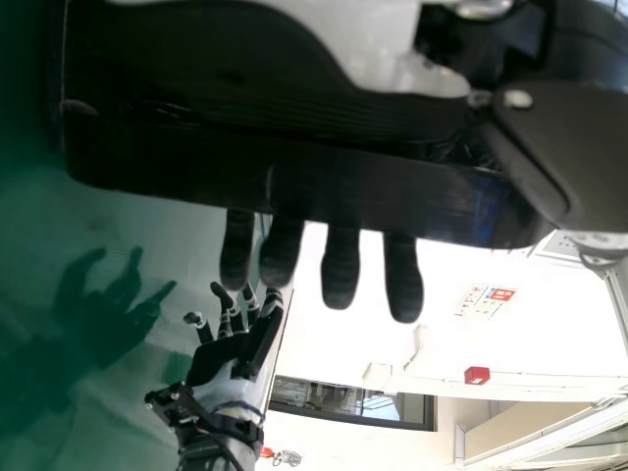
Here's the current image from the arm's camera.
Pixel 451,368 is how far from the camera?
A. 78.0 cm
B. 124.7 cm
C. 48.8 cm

B

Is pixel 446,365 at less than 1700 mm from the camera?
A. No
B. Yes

B

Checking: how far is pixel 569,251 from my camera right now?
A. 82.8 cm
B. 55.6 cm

A

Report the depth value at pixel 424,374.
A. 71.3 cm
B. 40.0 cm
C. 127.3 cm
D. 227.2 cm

C

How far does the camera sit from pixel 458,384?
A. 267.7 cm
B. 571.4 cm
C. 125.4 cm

C

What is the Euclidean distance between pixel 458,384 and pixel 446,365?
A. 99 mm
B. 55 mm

A

